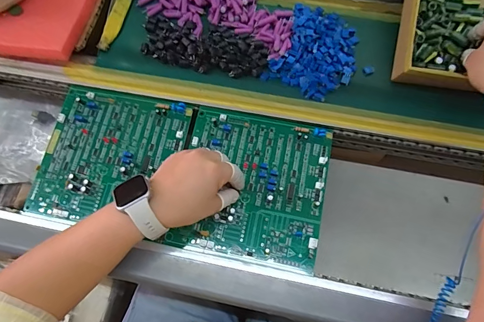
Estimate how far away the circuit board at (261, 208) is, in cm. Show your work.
Edge pixels: (161, 240), (313, 269)
Physical size ≈ 19.1 cm
Size in the image = √((313 − 161)² + (269 − 240)²) = 155 px
Focal length ≈ 340 px
Depth = focal length × physical size ÷ size in the image = 340 × 19.1 ÷ 155 = 41.9 cm
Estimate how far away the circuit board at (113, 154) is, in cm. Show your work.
Edge pixels: (110, 91), (78, 221)
Physical size ≈ 17.4 cm
Size in the image = √((110 − 78)² + (221 − 91)²) = 134 px
Depth = focal length × physical size ÷ size in the image = 340 × 17.4 ÷ 134 = 44.1 cm
